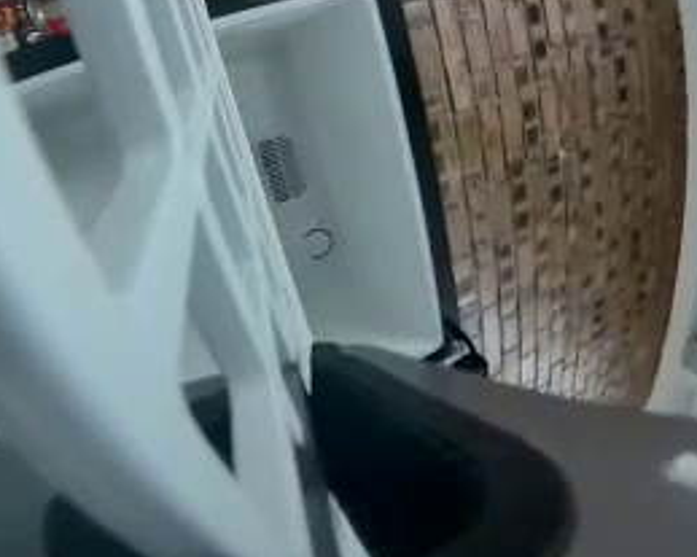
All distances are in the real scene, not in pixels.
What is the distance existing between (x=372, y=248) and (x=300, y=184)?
128 mm

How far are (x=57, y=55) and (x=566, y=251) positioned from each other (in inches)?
45.14

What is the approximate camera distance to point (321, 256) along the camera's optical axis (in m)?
0.58

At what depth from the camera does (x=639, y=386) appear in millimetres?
1680

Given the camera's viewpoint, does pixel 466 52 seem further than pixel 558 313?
No

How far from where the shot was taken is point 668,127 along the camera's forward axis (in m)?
1.05

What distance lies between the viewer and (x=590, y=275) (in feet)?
3.75

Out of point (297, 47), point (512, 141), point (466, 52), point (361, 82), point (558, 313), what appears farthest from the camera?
point (558, 313)

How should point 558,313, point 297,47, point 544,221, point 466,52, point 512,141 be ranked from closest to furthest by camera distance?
1. point 297,47
2. point 466,52
3. point 512,141
4. point 544,221
5. point 558,313

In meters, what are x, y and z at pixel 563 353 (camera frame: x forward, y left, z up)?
(1.254, -0.660, -0.254)

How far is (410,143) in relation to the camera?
0.33m

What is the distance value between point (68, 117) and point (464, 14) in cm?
69.2

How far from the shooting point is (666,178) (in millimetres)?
1141

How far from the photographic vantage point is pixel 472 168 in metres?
0.80

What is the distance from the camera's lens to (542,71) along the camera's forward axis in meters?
0.77

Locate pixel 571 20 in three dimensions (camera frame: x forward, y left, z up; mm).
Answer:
(750, -530, 544)

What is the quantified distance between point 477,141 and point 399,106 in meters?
0.54

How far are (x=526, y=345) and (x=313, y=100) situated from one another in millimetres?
972

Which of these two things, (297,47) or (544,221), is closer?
(297,47)

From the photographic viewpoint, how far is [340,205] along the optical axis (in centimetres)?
51.8

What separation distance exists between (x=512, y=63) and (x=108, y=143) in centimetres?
76.4

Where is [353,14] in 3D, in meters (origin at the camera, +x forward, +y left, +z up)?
(0.276, -0.009, 0.205)

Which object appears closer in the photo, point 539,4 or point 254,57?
point 254,57
